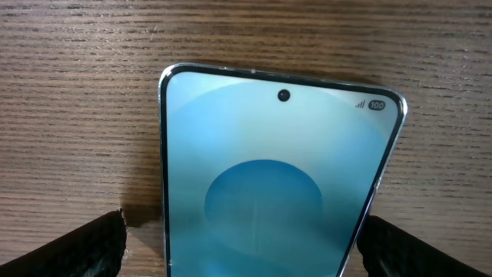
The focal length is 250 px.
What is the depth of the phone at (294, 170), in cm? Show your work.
Real span: about 7.3 cm
Edges: (162, 170), (383, 170)
Span in the image = 383 - 162 = 221 px
Depth = focal length * real span / span in the image = 250 * 7.3 / 221 = 8.3 cm
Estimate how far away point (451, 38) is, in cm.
7.3
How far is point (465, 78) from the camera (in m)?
0.08
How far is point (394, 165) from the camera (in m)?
0.09
